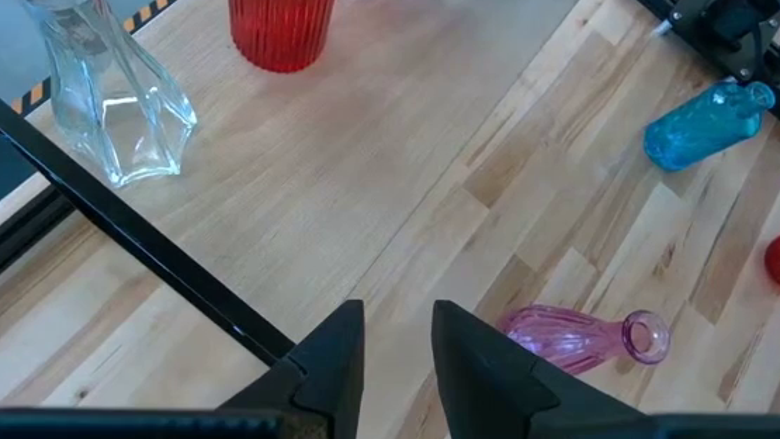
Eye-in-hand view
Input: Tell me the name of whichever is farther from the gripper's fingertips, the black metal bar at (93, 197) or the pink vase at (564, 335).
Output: The pink vase.
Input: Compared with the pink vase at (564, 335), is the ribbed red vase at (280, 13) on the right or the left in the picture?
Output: Left.
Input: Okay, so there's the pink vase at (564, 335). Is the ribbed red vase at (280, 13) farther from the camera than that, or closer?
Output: Closer.
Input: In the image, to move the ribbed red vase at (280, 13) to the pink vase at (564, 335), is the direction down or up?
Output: Down.
